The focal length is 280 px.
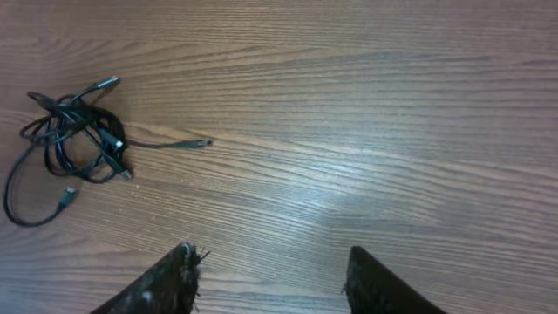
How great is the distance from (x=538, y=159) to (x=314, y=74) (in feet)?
0.819

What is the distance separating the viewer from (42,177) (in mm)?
406

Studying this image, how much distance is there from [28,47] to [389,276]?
607mm

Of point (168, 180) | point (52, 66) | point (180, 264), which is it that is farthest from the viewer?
point (52, 66)

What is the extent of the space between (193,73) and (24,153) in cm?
28.5

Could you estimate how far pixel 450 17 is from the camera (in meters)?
0.323

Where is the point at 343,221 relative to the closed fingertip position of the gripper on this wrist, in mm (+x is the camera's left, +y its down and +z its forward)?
(-74, 39, 218)

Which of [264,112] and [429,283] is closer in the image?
[429,283]

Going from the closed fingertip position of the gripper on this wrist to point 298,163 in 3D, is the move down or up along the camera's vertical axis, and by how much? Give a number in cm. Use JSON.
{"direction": "up", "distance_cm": 2.6}

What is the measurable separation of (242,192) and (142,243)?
148 mm

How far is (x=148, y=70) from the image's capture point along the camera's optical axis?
15.60 inches

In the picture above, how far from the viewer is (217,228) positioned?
0.341 m

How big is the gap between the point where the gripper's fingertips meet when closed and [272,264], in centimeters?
24.4

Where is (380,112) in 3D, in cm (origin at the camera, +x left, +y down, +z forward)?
(-11.9, -4.9, 32.2)

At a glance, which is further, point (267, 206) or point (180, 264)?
point (267, 206)

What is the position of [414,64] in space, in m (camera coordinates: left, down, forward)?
(-0.159, -0.105, 0.323)

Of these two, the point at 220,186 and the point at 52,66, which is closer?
the point at 220,186

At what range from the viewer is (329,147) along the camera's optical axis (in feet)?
1.077

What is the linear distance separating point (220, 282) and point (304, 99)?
0.239 meters

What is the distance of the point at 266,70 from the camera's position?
36.0cm

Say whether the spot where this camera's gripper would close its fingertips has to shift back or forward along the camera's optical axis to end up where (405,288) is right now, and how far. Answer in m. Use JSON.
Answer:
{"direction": "back", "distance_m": 0.030}

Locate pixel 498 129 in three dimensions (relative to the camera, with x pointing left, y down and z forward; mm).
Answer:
(-234, -27, 295)

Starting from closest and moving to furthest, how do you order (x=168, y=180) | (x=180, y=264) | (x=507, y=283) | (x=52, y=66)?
(x=180, y=264) → (x=507, y=283) → (x=168, y=180) → (x=52, y=66)

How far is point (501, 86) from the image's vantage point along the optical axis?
0.986ft

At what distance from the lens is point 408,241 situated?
0.296m

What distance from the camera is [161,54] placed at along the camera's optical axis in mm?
396

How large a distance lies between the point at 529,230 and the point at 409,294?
1.016 feet
